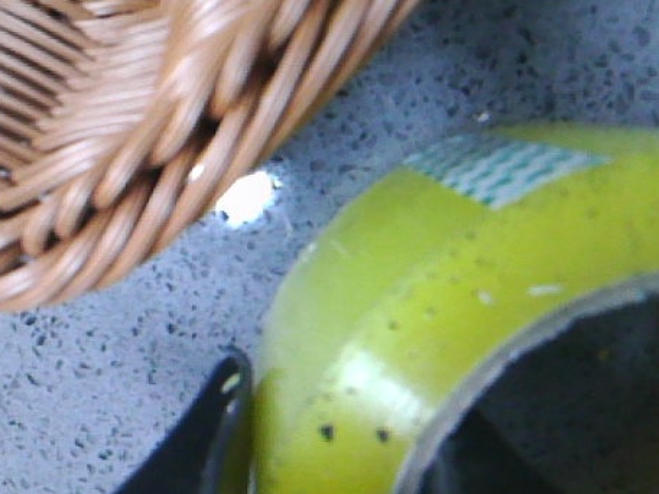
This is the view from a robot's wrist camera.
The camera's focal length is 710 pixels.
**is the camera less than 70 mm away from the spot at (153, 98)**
no

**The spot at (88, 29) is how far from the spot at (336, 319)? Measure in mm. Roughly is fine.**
about 81 mm

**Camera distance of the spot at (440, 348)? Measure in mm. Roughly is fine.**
about 77 mm

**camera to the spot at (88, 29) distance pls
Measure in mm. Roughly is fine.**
about 133 mm

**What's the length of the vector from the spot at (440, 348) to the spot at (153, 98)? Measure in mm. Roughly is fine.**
about 50 mm

